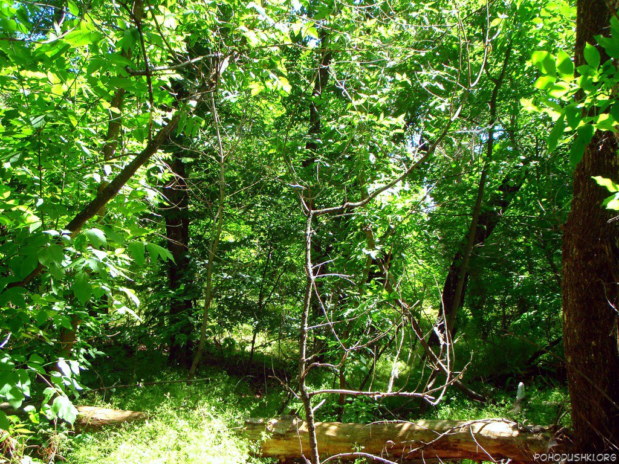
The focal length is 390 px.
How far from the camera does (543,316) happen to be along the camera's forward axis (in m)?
5.41

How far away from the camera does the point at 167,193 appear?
6160 millimetres

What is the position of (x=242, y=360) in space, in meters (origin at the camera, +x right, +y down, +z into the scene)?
(-1.15, 2.21, 6.72)

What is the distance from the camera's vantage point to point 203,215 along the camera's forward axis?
649 cm

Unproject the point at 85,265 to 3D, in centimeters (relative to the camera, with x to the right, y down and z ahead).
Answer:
(-90, 13, 157)

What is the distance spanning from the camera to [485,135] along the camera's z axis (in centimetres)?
523

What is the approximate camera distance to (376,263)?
504cm

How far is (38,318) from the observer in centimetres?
187

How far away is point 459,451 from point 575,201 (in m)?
2.43

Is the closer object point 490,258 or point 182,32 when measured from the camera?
point 182,32

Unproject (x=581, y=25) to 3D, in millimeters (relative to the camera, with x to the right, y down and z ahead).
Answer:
(1797, -1365, 2580)

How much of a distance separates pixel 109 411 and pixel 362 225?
328 cm

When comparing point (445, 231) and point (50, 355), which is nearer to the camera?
point (50, 355)

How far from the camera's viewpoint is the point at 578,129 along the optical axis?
144cm

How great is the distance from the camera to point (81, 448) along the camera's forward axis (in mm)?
3275

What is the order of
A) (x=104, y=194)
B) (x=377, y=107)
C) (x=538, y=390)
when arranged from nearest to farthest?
(x=104, y=194) → (x=377, y=107) → (x=538, y=390)

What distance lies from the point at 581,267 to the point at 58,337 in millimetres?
4608

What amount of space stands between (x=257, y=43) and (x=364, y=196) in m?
2.16

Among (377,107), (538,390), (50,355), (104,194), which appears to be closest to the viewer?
(104,194)

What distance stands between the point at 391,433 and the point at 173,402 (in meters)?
2.26

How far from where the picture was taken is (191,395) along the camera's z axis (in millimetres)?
4598

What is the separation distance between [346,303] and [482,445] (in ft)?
5.73

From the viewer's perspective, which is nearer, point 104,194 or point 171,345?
point 104,194
